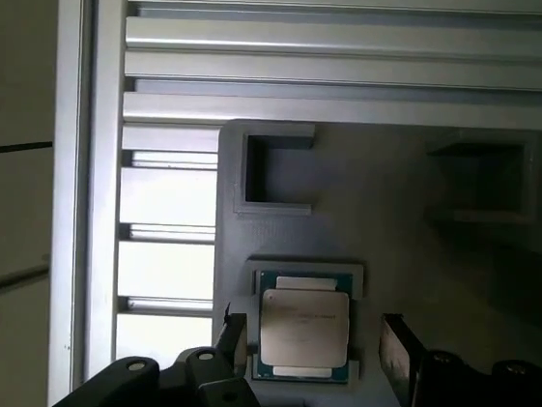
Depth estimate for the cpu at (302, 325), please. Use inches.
7.2

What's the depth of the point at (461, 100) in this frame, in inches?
7.9

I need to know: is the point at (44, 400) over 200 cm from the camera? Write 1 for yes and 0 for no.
0

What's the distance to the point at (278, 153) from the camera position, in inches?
7.8

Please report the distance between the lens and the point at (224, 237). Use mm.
198

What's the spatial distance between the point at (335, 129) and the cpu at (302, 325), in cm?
10.0

